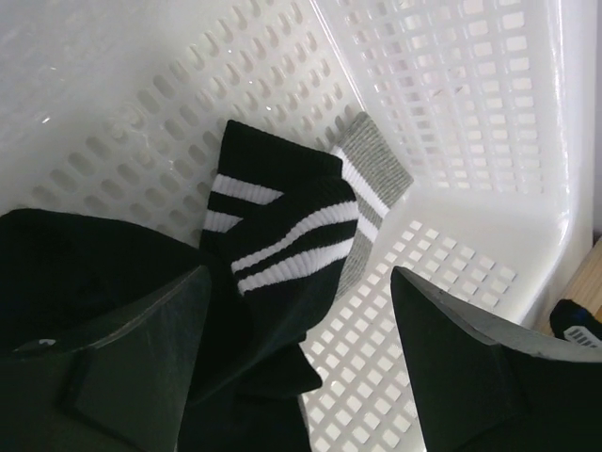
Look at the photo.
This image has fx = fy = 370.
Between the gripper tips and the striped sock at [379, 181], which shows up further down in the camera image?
The gripper tips.
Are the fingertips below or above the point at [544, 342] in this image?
Above.
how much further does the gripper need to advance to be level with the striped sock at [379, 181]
9.8 cm.
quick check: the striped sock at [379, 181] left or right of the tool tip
Right.
